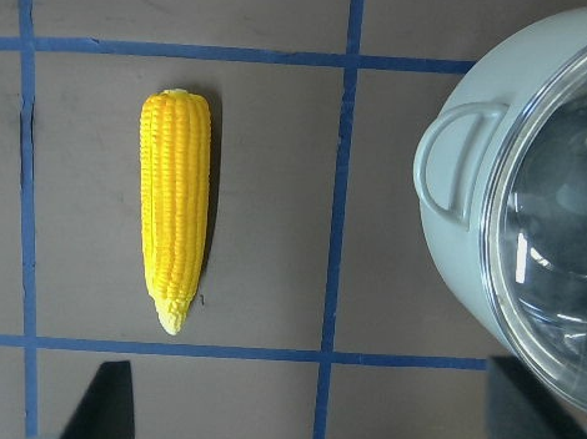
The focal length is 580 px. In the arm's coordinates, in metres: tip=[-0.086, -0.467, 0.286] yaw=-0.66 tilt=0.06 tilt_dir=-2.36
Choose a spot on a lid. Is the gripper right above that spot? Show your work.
Lid: at (568, 232)
Going straight down, the gripper lands at: (278, 178)
Offset right in the picture: about 0.195 m
Offset up in the picture: about -0.029 m
Picture right, in the arm's axes = (cos(yaw), sin(yaw)) = (cos(-0.66), sin(-0.66)) = (0.790, -0.613)
Picture up, in the arm's axes = (-sin(yaw), cos(yaw)) = (0.613, 0.790)
Move = offset right * picture right + offset up * picture up = 0.195 * (0.790, -0.613) + (-0.029) * (0.613, 0.790) = (0.136, -0.142) m
Goal = tip + move = (-0.086, -0.467) + (0.136, -0.142) = (0.050, -0.609) m
Length of the move = sqrt(0.136^2 + (-0.142)^2) = 0.197 m
Lined up (within 0.02 m)? 0.197 >= 0.02, so no
